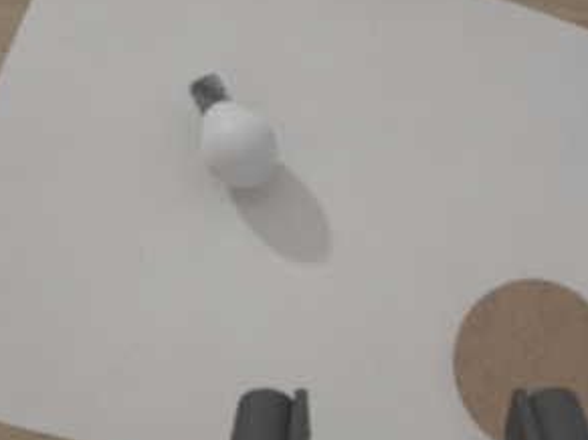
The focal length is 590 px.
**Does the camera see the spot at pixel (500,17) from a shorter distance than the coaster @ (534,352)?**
No.

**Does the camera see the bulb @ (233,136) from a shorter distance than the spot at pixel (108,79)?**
Yes.

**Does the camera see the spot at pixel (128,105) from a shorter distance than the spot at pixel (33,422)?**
No.

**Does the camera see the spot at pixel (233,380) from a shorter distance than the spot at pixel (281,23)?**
Yes.

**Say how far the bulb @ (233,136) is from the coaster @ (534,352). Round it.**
Approx. 19 cm.

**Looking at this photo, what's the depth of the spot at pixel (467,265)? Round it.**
Approx. 31 cm.

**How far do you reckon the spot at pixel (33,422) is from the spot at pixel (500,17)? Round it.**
Approx. 33 cm.

